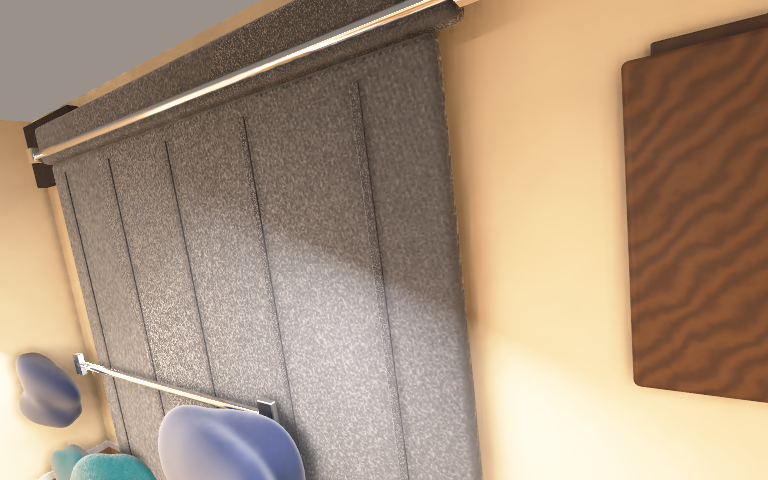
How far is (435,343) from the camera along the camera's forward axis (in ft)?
2.52

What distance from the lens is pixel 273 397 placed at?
1.06 m

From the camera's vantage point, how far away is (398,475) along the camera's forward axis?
879 millimetres

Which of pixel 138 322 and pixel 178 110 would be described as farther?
pixel 138 322

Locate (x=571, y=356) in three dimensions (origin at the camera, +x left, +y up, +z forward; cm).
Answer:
(-37.5, -23.3, 74.0)

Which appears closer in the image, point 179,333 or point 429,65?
point 429,65

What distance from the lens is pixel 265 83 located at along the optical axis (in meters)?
0.87

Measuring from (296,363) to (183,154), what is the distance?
674 millimetres

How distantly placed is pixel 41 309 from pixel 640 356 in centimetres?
234.3

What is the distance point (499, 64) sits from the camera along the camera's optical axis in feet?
2.33

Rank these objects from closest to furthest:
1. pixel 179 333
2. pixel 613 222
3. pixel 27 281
pixel 613 222 → pixel 179 333 → pixel 27 281

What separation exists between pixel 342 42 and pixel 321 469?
1059mm

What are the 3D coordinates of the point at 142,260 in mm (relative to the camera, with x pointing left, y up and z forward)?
(832, -71, 1275)

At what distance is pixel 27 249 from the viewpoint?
5.622 ft

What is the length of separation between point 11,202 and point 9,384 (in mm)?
812

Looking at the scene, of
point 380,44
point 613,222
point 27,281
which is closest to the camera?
point 613,222

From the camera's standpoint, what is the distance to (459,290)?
730 mm

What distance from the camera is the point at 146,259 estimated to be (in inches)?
49.65

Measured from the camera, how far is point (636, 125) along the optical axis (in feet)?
1.96

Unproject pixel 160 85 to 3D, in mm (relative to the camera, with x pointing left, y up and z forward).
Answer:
(631, 436, 1045)

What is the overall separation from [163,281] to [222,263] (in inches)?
12.86

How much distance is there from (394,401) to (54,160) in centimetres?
161.7

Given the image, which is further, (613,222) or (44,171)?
(44,171)
